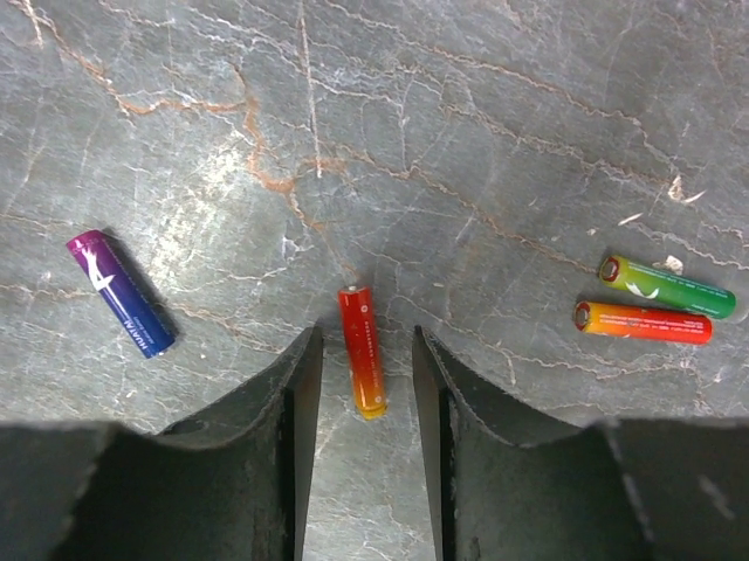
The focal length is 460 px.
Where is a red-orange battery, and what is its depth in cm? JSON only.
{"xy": [355, 300], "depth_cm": 14.5}
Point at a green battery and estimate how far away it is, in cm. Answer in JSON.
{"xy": [657, 285], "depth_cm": 14.5}
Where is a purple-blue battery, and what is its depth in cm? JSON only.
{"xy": [89, 248], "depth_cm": 13.6}
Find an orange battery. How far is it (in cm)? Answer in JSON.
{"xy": [593, 318], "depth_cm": 14.6}
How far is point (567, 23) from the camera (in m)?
0.138
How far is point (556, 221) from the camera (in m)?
0.150
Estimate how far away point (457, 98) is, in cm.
14.1
